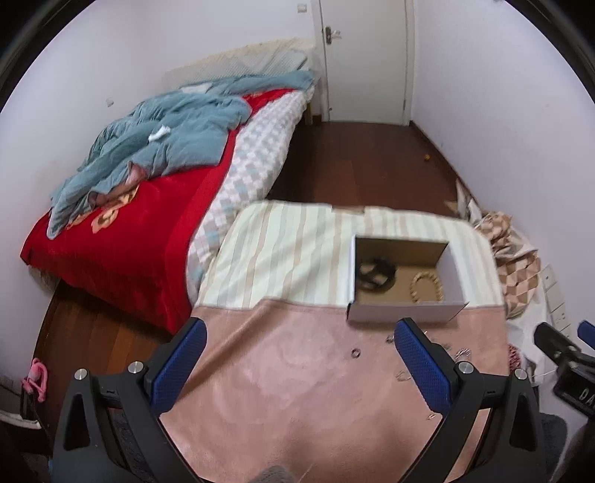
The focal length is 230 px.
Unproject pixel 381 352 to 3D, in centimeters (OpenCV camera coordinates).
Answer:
(12.1, 14.6, 29.5)

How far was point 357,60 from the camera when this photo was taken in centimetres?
147.3

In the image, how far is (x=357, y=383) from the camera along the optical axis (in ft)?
0.89

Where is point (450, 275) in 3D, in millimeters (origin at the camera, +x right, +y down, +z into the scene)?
(249, 37, 312)

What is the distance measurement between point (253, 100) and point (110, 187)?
97.7cm

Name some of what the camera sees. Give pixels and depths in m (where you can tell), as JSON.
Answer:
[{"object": "black bracelet", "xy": [376, 276]}, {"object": "small ring", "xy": [356, 353]}, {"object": "open cardboard box", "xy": [404, 310], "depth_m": 0.280}, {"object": "closed door", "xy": [366, 56]}, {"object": "beige beaded bracelet", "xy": [426, 286]}]

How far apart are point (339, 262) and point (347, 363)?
176mm

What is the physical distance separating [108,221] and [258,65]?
1902 millimetres

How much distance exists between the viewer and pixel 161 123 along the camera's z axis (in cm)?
72.7

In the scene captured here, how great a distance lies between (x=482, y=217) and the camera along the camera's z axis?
781mm

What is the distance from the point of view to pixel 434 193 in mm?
1202

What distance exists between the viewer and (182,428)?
229 mm

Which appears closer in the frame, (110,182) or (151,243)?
(151,243)

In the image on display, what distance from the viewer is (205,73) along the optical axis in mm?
1567

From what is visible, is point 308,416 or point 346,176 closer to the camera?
point 308,416

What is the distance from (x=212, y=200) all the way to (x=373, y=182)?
106.9 centimetres

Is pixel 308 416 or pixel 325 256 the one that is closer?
pixel 308 416

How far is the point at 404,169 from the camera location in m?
1.38
